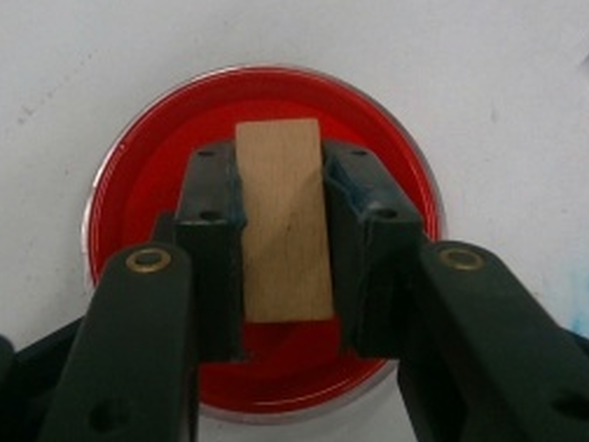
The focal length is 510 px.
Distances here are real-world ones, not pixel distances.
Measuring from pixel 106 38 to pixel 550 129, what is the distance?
0.117m

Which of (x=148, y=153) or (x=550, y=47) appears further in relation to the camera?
(x=550, y=47)

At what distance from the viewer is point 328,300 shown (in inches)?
3.72

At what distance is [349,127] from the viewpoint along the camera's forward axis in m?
0.117

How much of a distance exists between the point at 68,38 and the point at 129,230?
6.0 centimetres

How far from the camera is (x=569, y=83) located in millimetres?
135

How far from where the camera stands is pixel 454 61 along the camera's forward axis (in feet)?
0.441

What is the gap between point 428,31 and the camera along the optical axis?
0.136m

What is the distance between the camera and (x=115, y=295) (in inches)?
2.58

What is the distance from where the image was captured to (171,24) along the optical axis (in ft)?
0.437

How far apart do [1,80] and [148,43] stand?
0.041 metres

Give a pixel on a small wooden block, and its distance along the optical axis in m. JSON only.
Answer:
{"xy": [286, 218], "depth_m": 0.094}

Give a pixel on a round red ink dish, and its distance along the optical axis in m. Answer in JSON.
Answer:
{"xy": [155, 171], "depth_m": 0.113}

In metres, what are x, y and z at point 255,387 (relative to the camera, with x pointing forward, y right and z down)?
(0.104, -0.008, 0.034)

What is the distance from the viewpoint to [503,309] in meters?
0.067

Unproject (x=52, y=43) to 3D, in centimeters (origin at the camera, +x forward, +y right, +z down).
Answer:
(13.1, -6.5, -4.8)

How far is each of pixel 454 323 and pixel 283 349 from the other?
0.050 metres
